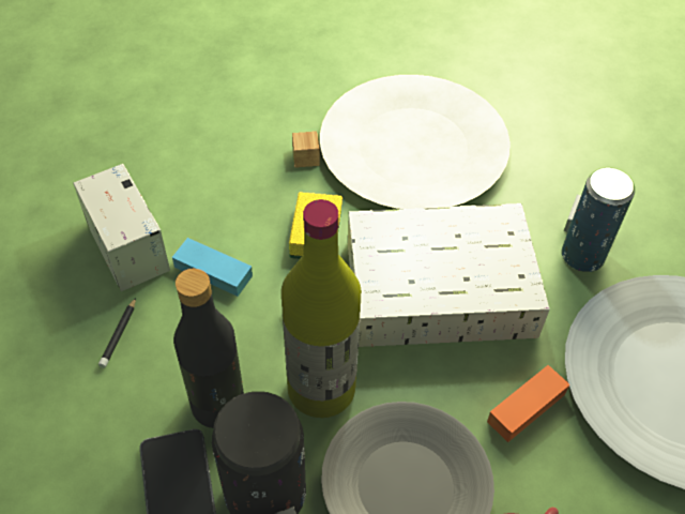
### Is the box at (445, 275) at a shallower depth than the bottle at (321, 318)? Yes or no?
No

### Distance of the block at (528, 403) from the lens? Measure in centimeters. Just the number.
91.8

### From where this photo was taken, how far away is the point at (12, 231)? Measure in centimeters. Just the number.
107.5

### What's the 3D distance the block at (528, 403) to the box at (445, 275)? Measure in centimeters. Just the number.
16.5

